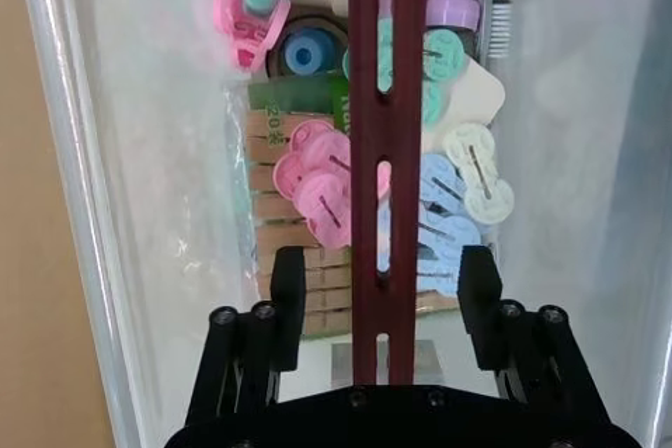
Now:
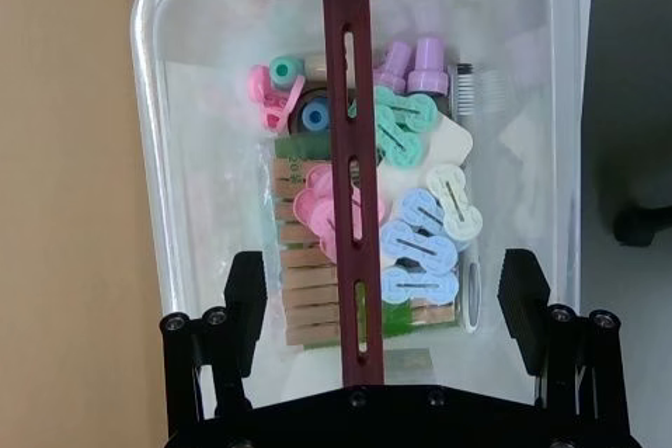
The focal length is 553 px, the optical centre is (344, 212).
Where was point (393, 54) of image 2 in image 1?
out of view
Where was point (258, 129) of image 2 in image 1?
[226, 70]
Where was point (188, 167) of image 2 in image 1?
[126, 142]
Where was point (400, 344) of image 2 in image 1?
hidden
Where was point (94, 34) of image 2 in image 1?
out of view
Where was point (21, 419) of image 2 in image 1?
out of view
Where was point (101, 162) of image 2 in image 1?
[22, 101]
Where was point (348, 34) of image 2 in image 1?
out of view
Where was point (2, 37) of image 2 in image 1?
out of view
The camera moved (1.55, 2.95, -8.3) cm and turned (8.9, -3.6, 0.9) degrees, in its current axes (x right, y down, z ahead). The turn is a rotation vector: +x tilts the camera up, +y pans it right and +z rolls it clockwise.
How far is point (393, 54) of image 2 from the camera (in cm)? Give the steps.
Same point in image 1: out of view, so can't triangulate
Estimated depth ~ 36.1 cm
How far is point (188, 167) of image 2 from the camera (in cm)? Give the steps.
Same point in image 1: (126, 142)
Lens distortion: small
Without the rotation = (126, 142) rotated by (-8.9, 3.6, -0.9) degrees = (166, 232)
Parallax in y = 232 - 167 = 65 px
Pixels from centre = 232 - 212 = 20 px
Depth = (focal length * move down - pixels from centre * move ahead) / parallax = (553 * 2.95 - 20 * (-8.3)) / 65 = (1631.35 - (-166)) / 65 = 1797.35 / 65 = 27.7 cm
